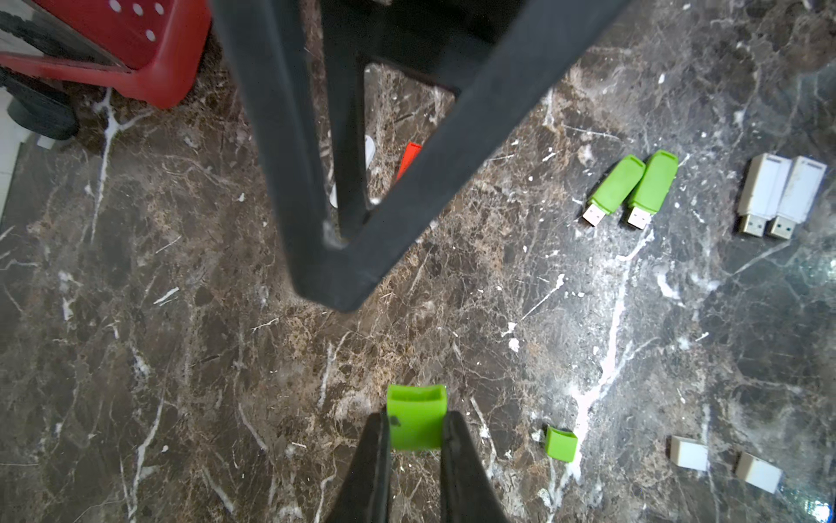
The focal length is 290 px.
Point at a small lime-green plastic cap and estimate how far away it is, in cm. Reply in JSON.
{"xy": [416, 405], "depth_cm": 8.8}
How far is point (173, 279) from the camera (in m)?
0.26
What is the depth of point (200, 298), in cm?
25.2
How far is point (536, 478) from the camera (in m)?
0.21
